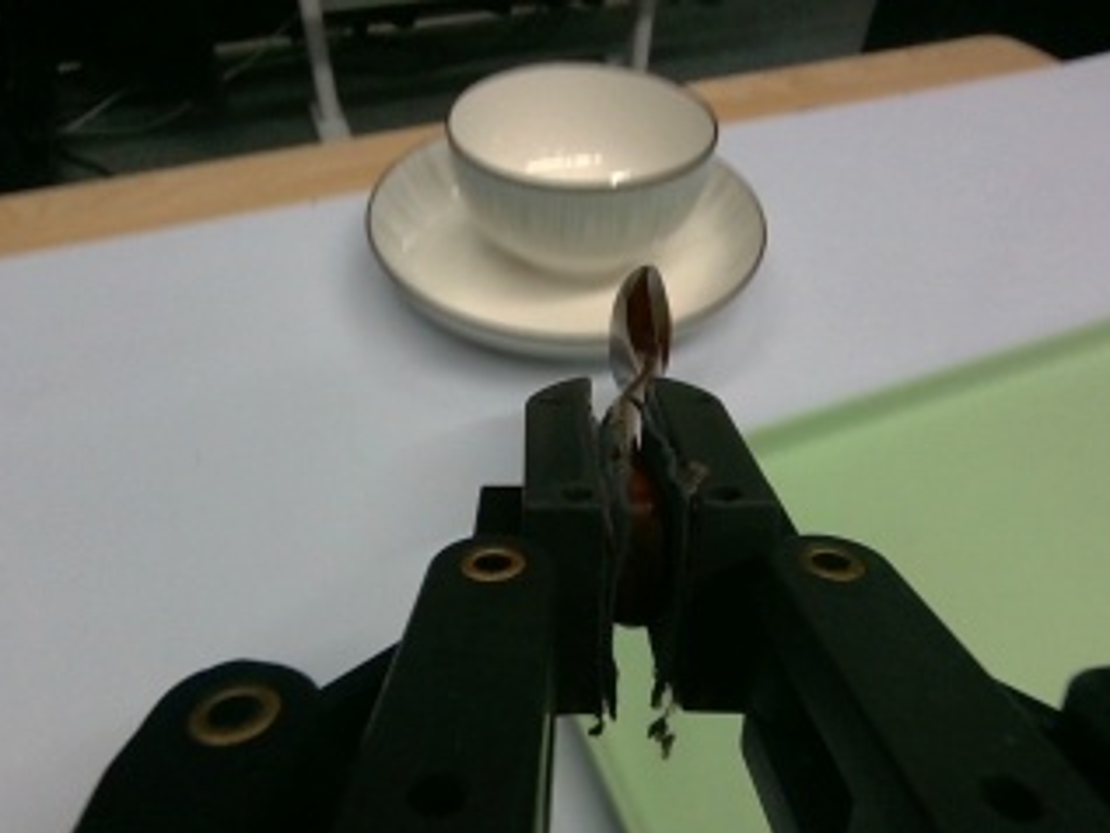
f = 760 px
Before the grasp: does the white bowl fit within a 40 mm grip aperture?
no

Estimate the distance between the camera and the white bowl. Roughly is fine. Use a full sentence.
In this image, the depth of the white bowl is roughly 364 mm.

